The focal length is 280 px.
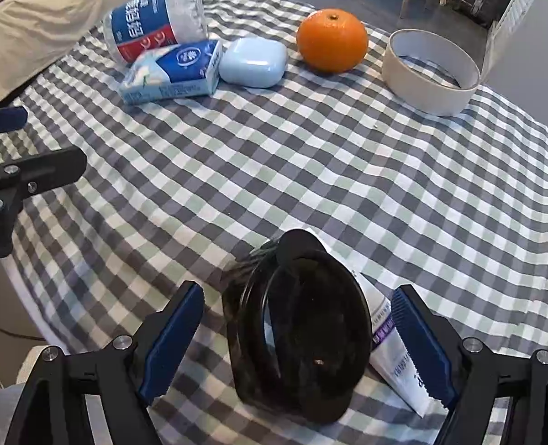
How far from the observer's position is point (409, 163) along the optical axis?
6.33 inches

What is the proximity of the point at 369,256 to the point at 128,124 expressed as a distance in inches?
7.26

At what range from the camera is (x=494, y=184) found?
6.06 inches

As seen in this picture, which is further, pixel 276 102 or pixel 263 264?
pixel 276 102

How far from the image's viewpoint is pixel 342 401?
0.081 m

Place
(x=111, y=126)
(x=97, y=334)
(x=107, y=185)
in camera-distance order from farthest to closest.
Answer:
1. (x=111, y=126)
2. (x=107, y=185)
3. (x=97, y=334)

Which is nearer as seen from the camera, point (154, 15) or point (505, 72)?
point (154, 15)

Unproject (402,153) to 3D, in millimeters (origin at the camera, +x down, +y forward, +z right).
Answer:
(-45, 164, 82)

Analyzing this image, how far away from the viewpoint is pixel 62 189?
0.518 ft

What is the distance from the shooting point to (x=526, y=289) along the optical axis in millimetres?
121

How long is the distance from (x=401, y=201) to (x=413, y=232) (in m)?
0.019

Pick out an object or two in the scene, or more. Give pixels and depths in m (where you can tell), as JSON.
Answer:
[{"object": "white tube", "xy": [390, 342], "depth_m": 0.116}, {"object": "dark glass jar", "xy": [299, 333]}]

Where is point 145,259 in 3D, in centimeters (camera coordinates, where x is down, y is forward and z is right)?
(2.0, 13.6, -6.7)

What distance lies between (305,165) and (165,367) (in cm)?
12.8

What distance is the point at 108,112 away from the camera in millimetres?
185

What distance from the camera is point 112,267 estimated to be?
13.5 cm

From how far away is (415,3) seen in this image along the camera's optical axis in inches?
49.37

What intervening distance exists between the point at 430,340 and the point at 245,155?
0.450ft
